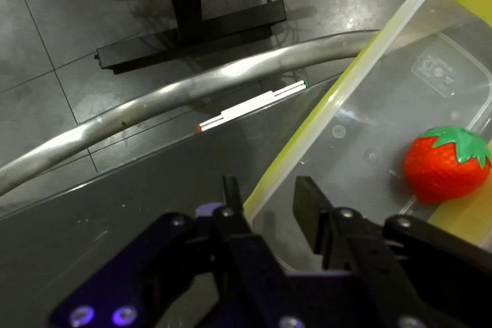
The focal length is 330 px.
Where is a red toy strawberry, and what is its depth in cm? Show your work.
Position in the image: (445, 171)
Opposite edges: (437, 127), (454, 199)
Size in pixels = √((454 - 437)² + (199 - 127)²) = 74 px
Physical size ≈ 4.5 cm
Depth = focal length · physical size / size in pixels = 330 · 4.5 / 74 = 20.1 cm
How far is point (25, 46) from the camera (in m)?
1.06
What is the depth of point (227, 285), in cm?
10.0
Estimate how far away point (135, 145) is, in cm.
102.8
